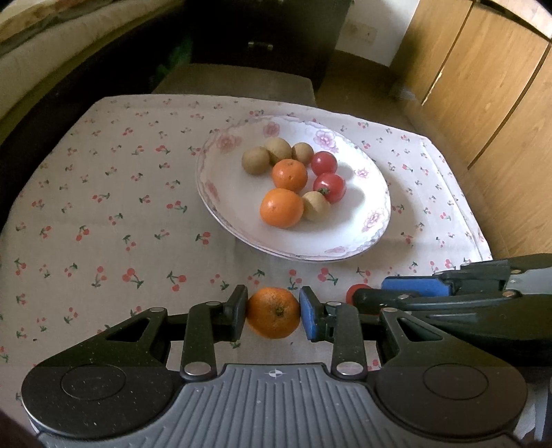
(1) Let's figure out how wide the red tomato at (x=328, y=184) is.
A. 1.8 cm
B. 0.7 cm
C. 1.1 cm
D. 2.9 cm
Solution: D
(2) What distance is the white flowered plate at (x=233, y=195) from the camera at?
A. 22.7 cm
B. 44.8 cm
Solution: A
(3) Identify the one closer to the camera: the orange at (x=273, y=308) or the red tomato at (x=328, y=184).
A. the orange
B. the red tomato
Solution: A
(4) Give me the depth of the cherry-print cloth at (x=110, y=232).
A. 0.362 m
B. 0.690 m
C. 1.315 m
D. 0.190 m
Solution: D
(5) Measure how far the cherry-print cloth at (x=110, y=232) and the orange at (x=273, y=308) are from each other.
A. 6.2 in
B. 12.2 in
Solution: A
